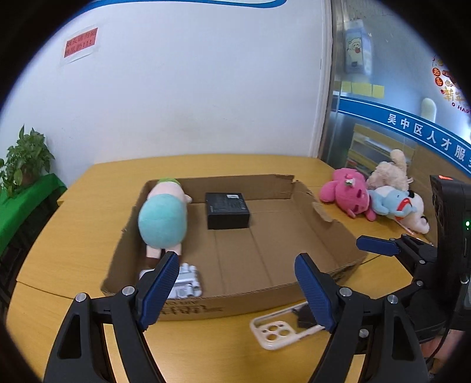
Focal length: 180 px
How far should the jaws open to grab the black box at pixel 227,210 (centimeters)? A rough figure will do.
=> ~9cm.
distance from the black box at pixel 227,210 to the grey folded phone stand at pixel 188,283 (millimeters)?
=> ~187mm.
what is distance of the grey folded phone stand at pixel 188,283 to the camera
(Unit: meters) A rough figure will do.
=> ~0.26m.
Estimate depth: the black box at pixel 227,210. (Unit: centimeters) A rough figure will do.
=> ~40cm.
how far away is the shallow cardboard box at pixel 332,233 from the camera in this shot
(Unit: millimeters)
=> ~360mm.
